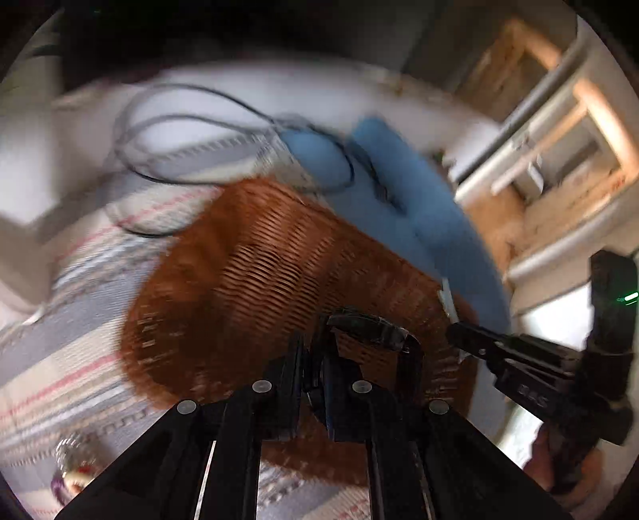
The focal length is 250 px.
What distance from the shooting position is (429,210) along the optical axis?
12.38 inches

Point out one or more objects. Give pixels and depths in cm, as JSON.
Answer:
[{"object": "brown wicker basket", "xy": [248, 272], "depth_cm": 21.8}, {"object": "black watch", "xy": [376, 328], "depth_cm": 11.5}]

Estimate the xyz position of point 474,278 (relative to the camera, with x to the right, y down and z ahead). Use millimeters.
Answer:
(222, 7, 292)

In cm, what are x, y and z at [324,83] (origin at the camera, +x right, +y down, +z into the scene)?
(1.4, -27.9, 28.5)

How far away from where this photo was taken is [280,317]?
0.213m

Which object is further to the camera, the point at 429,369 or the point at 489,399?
the point at 489,399

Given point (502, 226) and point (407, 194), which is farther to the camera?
point (502, 226)

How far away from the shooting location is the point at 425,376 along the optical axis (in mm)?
234

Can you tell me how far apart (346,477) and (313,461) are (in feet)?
0.094

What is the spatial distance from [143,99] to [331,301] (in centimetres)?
29.7

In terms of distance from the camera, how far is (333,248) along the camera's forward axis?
0.225m

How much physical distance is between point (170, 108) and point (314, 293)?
26.5cm

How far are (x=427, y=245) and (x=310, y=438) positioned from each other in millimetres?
298

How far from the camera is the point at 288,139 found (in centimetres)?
33.4

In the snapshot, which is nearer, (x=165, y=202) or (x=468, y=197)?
(x=165, y=202)

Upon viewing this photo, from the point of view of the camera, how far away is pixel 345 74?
0.281 meters

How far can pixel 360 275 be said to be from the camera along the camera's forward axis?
0.233 metres

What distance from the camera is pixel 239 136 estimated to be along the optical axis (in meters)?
0.294
